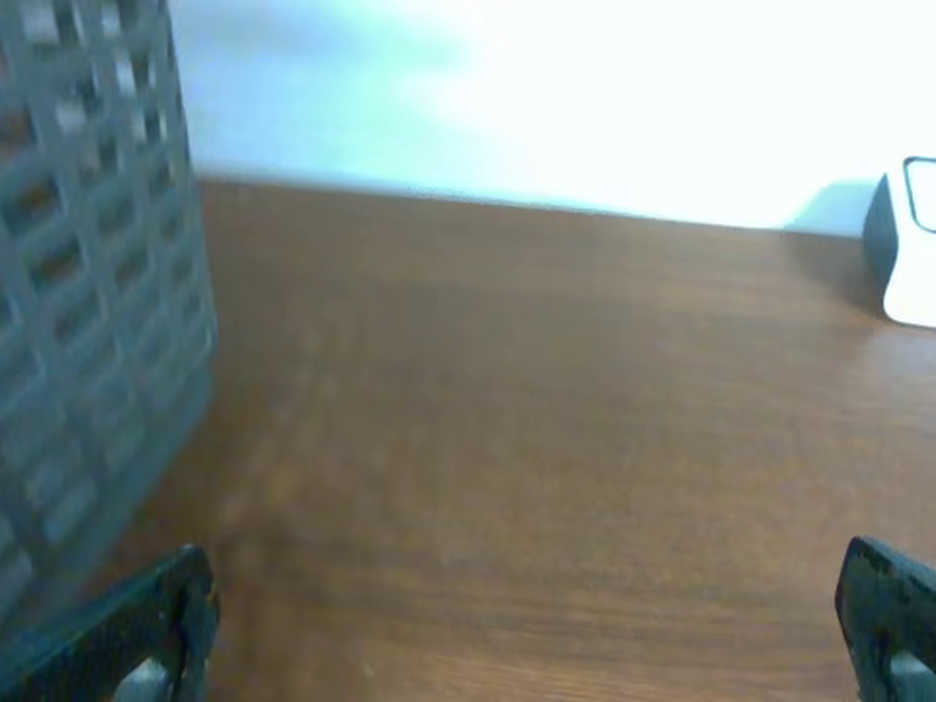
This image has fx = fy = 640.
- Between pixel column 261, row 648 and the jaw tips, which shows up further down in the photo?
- Pixel column 261, row 648 is further down in the photo.
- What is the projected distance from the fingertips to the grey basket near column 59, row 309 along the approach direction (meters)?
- Something like 0.135 m.
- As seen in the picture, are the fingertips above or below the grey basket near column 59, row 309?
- The fingertips appear below the grey basket near column 59, row 309 in the picture.
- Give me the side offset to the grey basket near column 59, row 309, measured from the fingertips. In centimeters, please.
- Best guess: 16.8 cm to the left.
